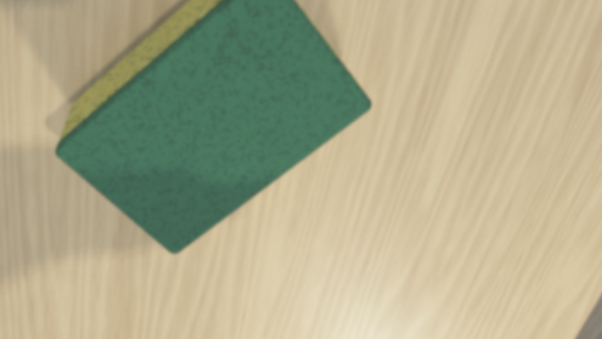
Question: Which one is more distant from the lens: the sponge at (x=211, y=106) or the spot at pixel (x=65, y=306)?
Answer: the spot at pixel (x=65, y=306)

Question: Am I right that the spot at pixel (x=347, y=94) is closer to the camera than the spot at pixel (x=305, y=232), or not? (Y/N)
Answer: Y

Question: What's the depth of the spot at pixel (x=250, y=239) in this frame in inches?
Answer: 10.3 inches

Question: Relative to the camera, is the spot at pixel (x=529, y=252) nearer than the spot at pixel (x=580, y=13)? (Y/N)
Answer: N

